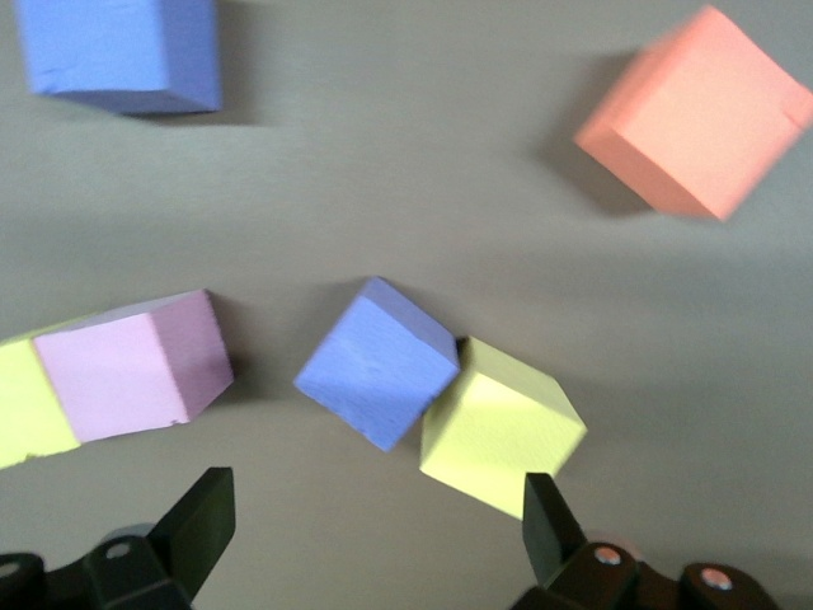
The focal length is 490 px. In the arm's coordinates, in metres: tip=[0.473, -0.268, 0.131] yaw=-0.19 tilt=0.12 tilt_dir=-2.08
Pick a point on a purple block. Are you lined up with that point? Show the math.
Purple block: at (377, 362)
Going straight down, the gripper lands at: (395, 403)
Error right in the picture: about -0.008 m
Error up in the picture: about 0.021 m
Picture right, in the arm's axes = (cos(yaw), sin(yaw)) = (cos(-0.19), sin(-0.19)) = (0.982, -0.189)
Picture up, in the arm's axes = (-sin(yaw), cos(yaw)) = (0.189, 0.982)
Move = error right * picture right + error up * picture up = -0.008 * (0.982, -0.189) + 0.021 * (0.189, 0.982) = (-0.004, 0.022) m
New position = tip + move = (0.473, -0.268) + (-0.004, 0.022) = (0.469, -0.246) m
Distance to move = sqrt((-0.004)^2 + 0.022^2) = 0.022 m
Lined up (within 0.02 m)? 0.022 >= 0.02, so no
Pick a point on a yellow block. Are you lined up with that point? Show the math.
Yellow block: at (502, 426)
Going straight down, the gripper lands at: (395, 403)
Error right in the picture: about 0.052 m
Error up in the picture: about -0.010 m
Picture right, in the arm's axes = (cos(yaw), sin(yaw)) = (cos(-0.19), sin(-0.19)) = (0.982, -0.189)
Picture up, in the arm's axes = (-sin(yaw), cos(yaw)) = (0.189, 0.982)
Move = error right * picture right + error up * picture up = 0.052 * (0.982, -0.189) + (-0.010) * (0.189, 0.982) = (0.049, -0.020) m
New position = tip + move = (0.473, -0.268) + (0.049, -0.020) = (0.522, -0.288) m
Distance to move = sqrt(0.049^2 + (-0.020)^2) = 0.053 m
Lined up (within 0.02 m)? 0.053 >= 0.02, so no
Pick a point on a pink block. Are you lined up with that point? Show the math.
Pink block: at (134, 366)
Going straight down, the gripper lands at: (395, 403)
Error right in the picture: about -0.130 m
Error up in the picture: about 0.020 m
Picture right, in the arm's axes = (cos(yaw), sin(yaw)) = (cos(-0.19), sin(-0.19)) = (0.982, -0.189)
Picture up, in the arm's axes = (-sin(yaw), cos(yaw)) = (0.189, 0.982)
Move = error right * picture right + error up * picture up = -0.130 * (0.982, -0.189) + 0.020 * (0.189, 0.982) = (-0.124, 0.044) m
New position = tip + move = (0.473, -0.268) + (-0.124, 0.044) = (0.349, -0.224) m
Distance to move = sqrt((-0.124)^2 + 0.044^2) = 0.132 m
Lined up (within 0.02 m)? 0.132 >= 0.02, so no
